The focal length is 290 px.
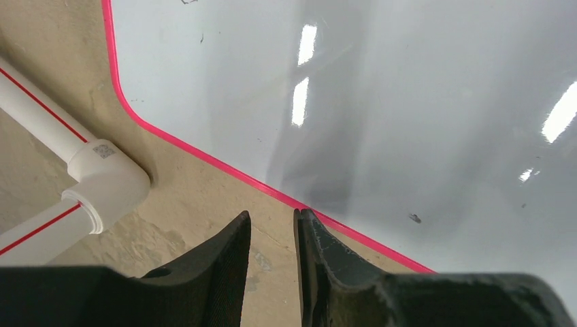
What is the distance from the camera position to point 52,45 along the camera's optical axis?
187 millimetres

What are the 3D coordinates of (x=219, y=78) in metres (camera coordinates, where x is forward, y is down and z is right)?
(0.144, -0.044, -0.037)

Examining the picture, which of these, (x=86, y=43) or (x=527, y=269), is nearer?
(x=527, y=269)

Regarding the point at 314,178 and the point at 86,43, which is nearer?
the point at 314,178

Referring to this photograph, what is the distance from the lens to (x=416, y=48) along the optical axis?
0.339 ft

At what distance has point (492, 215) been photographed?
12.2 centimetres

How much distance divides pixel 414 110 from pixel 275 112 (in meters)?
0.062

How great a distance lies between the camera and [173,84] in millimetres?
159

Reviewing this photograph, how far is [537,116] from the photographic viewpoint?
9.9 cm

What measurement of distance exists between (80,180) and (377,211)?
18.1 centimetres

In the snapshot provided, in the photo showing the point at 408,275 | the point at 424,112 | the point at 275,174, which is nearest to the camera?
the point at 408,275

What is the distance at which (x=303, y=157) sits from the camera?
0.148 metres

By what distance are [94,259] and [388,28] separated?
1.315 feet

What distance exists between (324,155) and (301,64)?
0.144 feet

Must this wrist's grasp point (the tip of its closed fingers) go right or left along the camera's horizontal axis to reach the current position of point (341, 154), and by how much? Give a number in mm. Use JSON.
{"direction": "right", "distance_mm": 31}

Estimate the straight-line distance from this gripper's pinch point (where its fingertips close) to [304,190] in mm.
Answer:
20

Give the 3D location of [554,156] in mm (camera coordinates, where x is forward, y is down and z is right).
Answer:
(102, -3, 93)

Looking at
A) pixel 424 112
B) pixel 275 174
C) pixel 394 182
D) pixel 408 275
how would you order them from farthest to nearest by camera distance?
1. pixel 275 174
2. pixel 394 182
3. pixel 424 112
4. pixel 408 275

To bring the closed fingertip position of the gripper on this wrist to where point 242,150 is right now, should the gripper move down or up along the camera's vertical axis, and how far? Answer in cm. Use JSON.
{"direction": "up", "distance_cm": 3.3}

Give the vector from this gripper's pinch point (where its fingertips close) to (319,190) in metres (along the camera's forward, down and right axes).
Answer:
(0.006, -0.012, 0.022)

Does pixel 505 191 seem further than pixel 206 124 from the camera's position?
No

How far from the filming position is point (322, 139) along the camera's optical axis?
13.8 cm

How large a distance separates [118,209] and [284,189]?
0.361ft

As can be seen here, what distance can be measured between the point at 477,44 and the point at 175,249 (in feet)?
0.839

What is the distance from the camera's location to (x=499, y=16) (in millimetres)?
90

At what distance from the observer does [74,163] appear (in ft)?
0.616

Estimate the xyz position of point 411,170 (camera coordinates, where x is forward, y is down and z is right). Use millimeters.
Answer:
(127, 2, 52)
